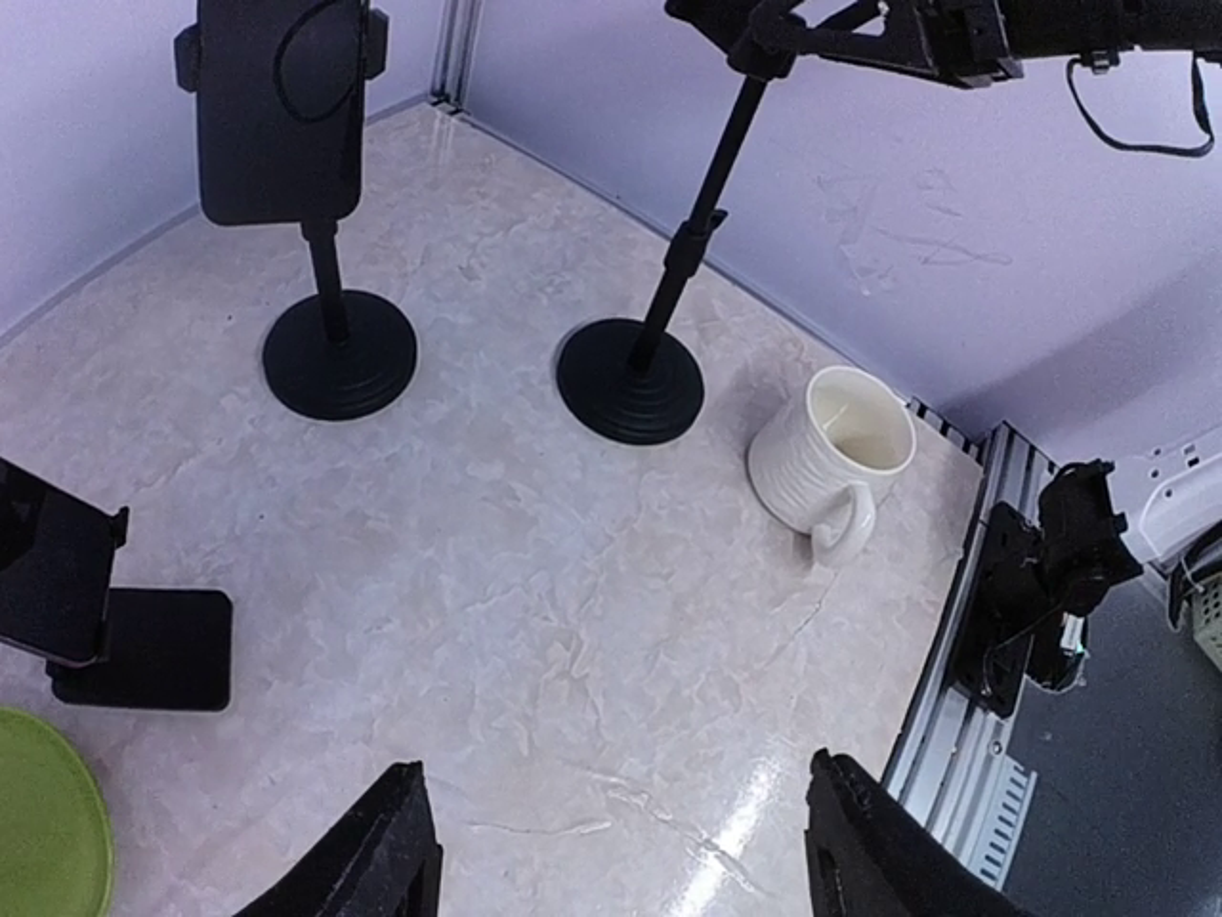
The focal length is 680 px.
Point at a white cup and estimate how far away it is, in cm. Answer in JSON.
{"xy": [825, 459], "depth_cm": 42.0}
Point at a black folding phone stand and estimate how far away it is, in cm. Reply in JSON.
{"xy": [121, 648], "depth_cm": 30.2}
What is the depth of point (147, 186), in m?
0.462
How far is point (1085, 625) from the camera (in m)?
0.493
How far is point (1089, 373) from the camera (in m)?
0.538
